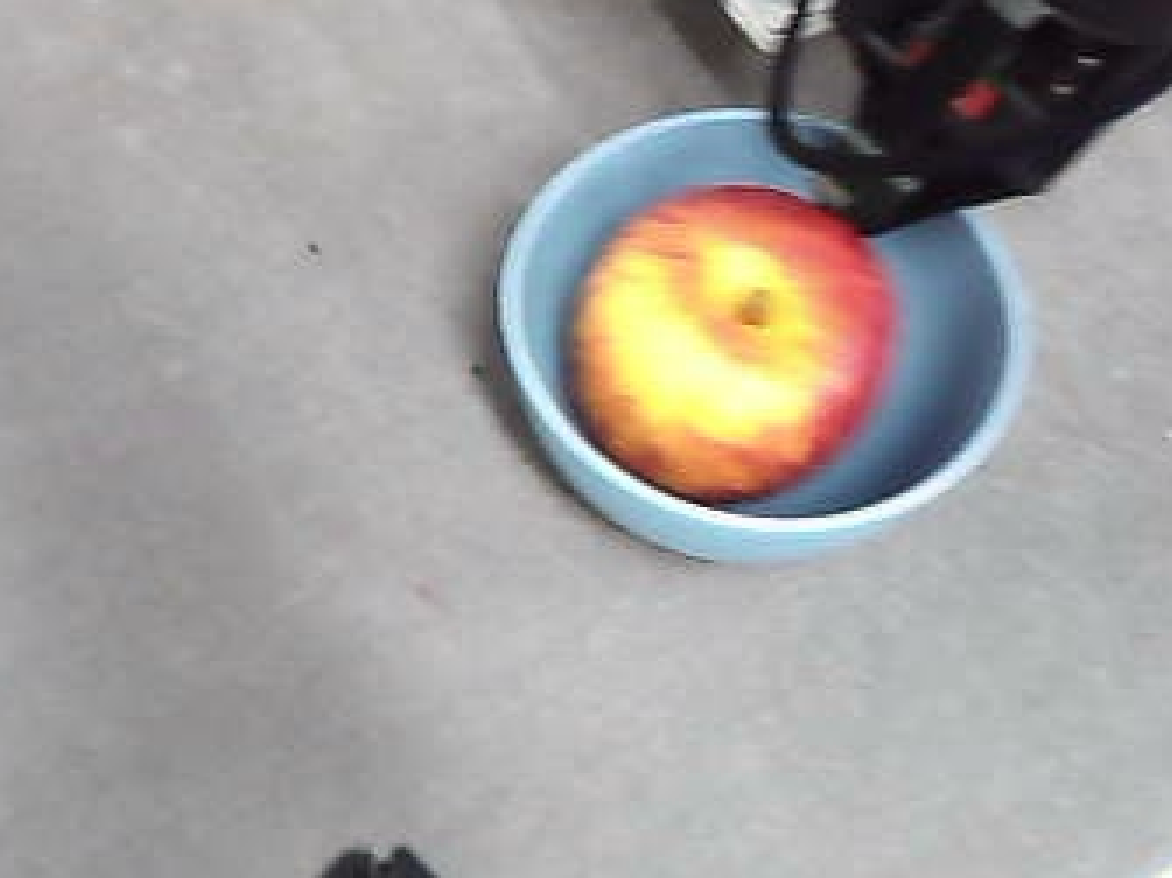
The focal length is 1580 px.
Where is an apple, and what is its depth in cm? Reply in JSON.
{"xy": [736, 316], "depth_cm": 36.6}
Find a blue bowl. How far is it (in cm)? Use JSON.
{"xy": [953, 386], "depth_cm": 38.3}
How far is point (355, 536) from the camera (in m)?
0.417
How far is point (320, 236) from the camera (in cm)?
45.4
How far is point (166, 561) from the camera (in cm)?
41.5
